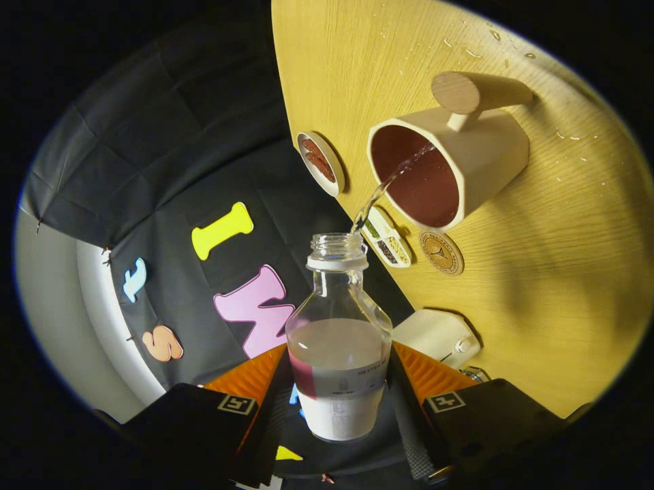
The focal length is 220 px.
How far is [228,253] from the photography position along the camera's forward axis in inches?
31.66

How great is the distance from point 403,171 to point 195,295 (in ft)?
3.02

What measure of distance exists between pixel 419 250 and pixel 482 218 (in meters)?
0.20

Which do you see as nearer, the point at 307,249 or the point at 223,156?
the point at 307,249

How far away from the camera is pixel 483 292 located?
0.907 feet

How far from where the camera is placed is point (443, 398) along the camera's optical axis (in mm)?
60

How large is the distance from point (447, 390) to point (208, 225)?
38.24 inches

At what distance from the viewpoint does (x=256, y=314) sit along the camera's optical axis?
28.92 inches

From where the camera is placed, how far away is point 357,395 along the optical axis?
9.8cm

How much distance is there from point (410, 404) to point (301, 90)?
0.56 m

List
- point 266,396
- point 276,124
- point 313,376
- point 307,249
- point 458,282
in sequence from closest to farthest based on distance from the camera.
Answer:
point 266,396, point 313,376, point 458,282, point 307,249, point 276,124

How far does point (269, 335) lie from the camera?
71.1 cm

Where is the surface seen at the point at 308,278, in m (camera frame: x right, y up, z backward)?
(-0.064, -0.127, -0.743)

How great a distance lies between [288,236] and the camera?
0.79 m

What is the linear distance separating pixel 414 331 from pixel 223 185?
95.4 cm

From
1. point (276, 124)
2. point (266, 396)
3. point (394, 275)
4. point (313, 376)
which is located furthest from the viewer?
point (276, 124)

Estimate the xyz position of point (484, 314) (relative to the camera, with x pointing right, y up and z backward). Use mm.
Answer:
(270, -136, -300)

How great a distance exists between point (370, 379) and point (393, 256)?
16.27 inches

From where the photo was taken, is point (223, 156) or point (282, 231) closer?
point (282, 231)

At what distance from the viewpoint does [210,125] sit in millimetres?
703

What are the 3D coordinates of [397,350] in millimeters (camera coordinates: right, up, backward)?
(43, -76, -120)

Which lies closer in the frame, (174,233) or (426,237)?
(426,237)

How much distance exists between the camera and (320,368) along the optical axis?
0.10m
